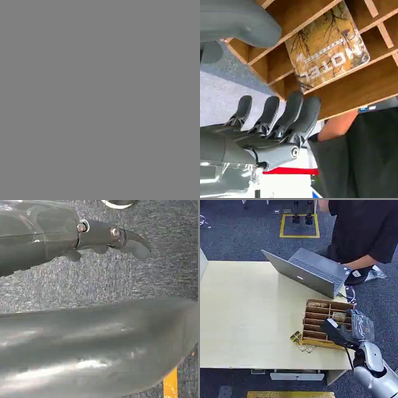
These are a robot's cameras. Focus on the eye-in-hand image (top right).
Prompt: Give me the depth of the card at (328, 49). (in inches) A rough figure will do. Spell it out.
Response: five inches

Prompt: Give me the depth of the spot at (339, 45). (in inches) A rough figure will do. Spell it out.
Response: five inches

Prompt: Give me the depth of the spot at (248, 53). (in inches) A rough figure will do. Spell it out.
Response: six inches

Prompt: Give me the depth of the spot at (323, 55). (in inches) A rough figure will do. Spell it out.
Response: five inches

Prompt: Give me the depth of the spot at (346, 85). (in inches) A rough figure will do. Spell it out.
Response: seven inches

